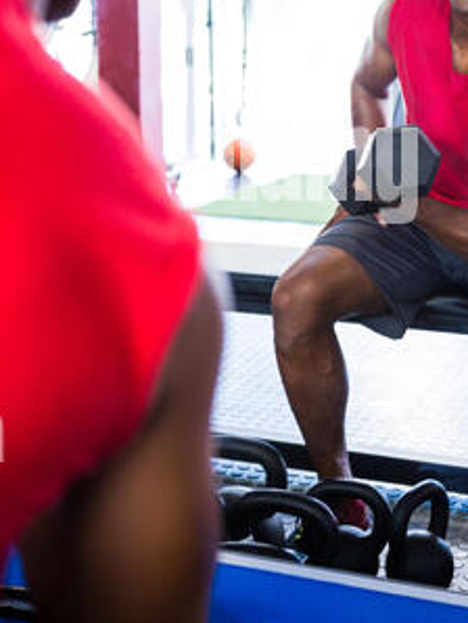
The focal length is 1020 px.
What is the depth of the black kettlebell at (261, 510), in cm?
164.2
